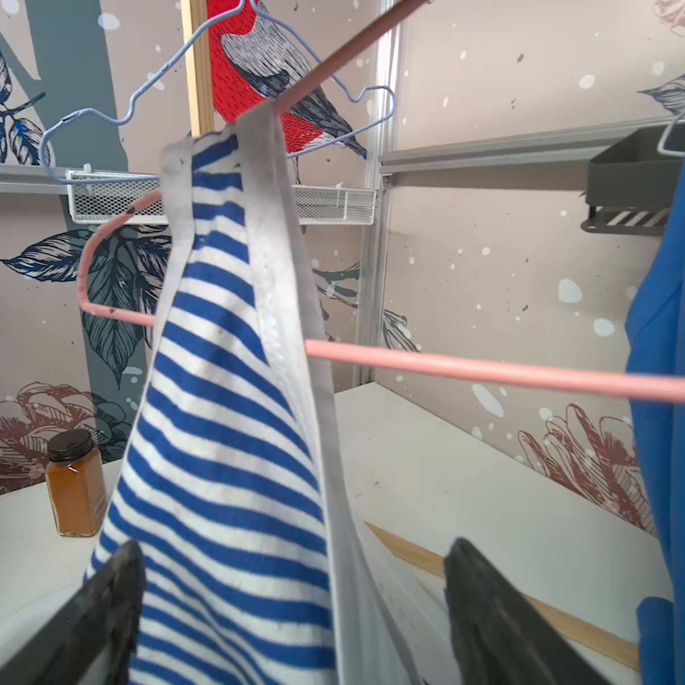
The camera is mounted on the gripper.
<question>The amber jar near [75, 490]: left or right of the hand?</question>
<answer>left</answer>
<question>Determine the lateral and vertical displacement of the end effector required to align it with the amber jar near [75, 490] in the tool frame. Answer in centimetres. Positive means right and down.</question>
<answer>-23.6, 23.3</answer>
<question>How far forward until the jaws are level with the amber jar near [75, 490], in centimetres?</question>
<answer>23.6</answer>
